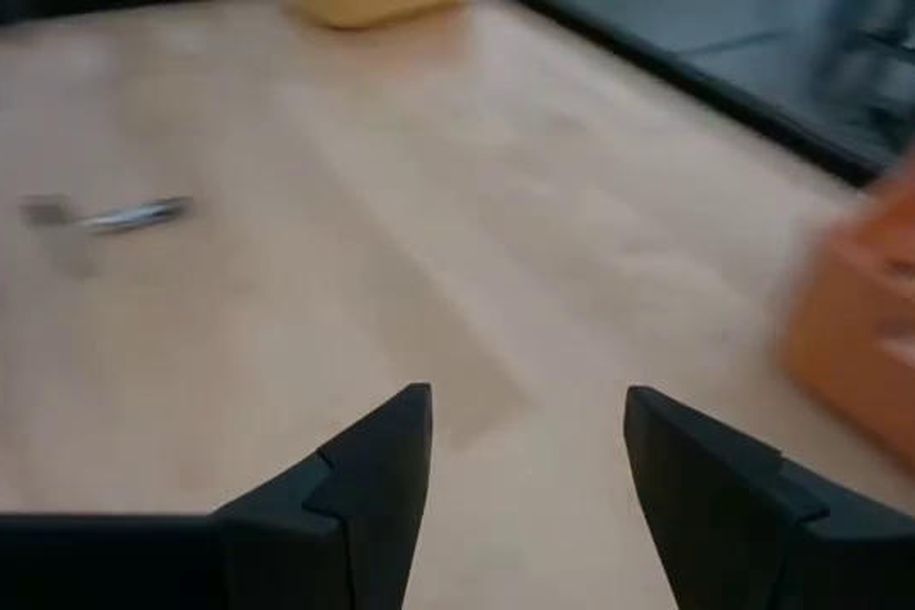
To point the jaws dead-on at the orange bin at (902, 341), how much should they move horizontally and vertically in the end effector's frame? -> right by 0.147 m; down by 0.027 m
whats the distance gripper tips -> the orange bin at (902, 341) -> 0.175 m
